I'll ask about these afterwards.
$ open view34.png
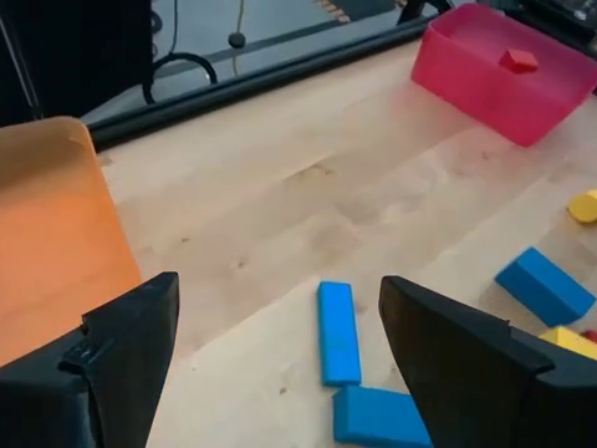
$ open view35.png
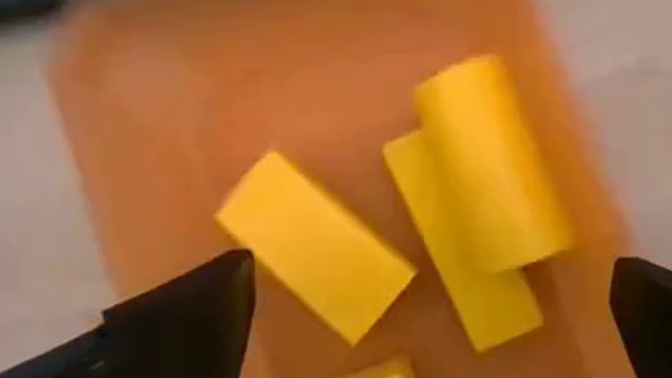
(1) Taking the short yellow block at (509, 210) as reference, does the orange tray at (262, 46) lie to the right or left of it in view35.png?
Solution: left
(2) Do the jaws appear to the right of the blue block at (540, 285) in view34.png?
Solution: no
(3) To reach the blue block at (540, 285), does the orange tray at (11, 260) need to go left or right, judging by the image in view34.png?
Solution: right
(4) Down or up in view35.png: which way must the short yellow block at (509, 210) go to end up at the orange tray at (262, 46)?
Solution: up
